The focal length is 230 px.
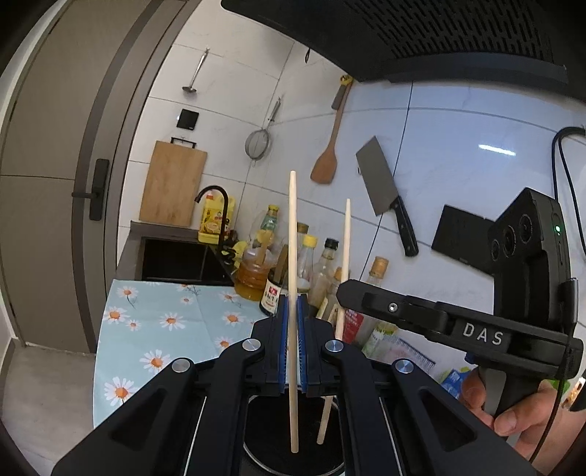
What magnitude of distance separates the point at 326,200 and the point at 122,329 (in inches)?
23.53

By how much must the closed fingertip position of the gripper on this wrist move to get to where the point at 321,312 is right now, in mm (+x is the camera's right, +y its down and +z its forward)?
(63, 119, 372)

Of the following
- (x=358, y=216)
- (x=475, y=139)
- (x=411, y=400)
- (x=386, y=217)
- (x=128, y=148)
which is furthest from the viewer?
(x=128, y=148)

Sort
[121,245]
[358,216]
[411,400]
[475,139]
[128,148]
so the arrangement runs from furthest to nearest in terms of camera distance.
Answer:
[121,245] > [128,148] > [358,216] > [475,139] > [411,400]

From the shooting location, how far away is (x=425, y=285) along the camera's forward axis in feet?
1.240

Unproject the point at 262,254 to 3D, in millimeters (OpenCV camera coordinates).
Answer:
(-88, 26, 611)

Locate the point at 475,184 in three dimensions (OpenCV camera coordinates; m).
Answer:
(0.328, -0.109, 0.301)

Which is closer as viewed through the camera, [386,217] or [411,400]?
[411,400]

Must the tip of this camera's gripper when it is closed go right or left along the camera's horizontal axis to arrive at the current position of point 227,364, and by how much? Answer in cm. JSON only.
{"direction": "left", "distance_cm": 2.3}

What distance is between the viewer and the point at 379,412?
0.046 m

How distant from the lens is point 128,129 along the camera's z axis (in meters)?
0.691

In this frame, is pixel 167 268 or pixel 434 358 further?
pixel 167 268

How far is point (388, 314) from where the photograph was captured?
4.69 inches

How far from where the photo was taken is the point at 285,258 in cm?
52.9

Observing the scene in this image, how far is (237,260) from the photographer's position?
87.3 centimetres

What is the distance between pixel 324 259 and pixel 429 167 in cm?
31.5

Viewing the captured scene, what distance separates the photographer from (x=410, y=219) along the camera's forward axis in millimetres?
415

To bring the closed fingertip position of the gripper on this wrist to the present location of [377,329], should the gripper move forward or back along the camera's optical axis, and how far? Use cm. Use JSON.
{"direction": "forward", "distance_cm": 26.1}

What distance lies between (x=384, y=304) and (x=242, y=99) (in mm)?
1131

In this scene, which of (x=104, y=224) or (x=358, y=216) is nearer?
(x=358, y=216)

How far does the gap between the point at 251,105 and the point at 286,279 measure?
905mm

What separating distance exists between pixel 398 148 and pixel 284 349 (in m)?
0.504

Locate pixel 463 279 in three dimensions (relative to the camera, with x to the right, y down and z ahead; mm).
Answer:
(299, 61, 316)

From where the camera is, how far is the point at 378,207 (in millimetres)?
479

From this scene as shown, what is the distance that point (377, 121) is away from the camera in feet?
1.597

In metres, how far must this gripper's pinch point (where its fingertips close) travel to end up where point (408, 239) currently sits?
0.353

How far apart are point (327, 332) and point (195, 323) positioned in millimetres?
456
